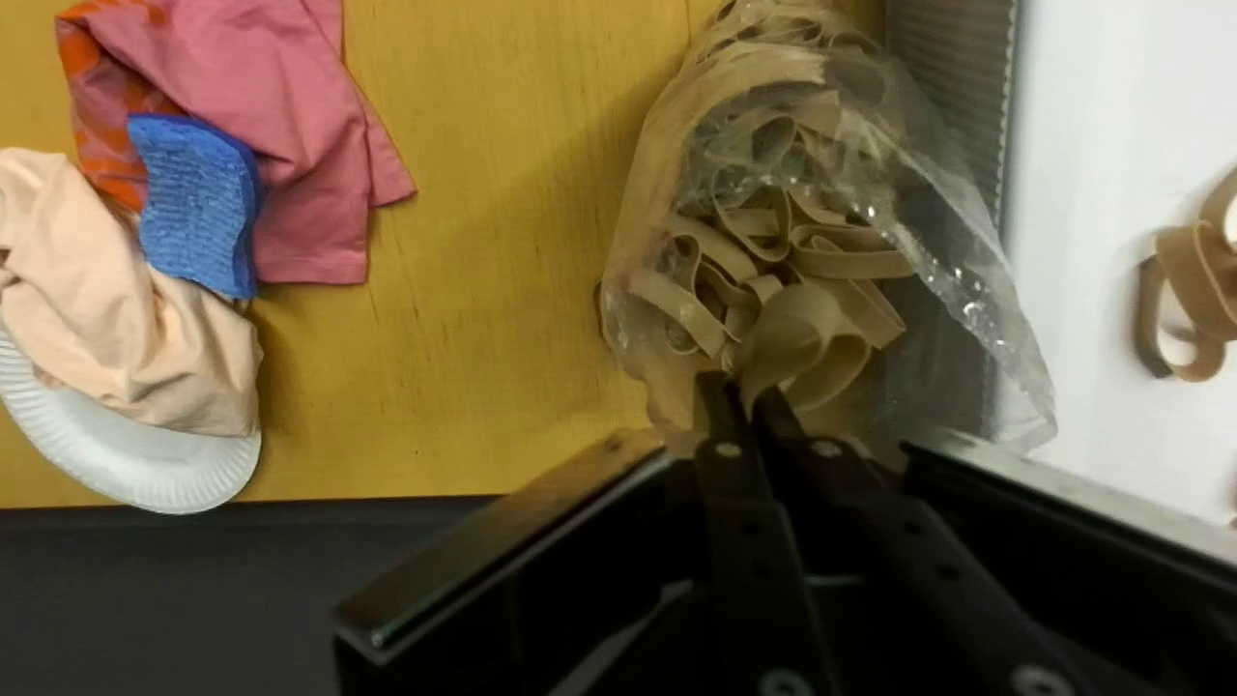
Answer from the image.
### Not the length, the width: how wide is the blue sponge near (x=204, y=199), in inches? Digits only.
2.7

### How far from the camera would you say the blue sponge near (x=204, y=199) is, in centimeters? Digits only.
40.3

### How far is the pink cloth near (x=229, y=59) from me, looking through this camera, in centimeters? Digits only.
40.2

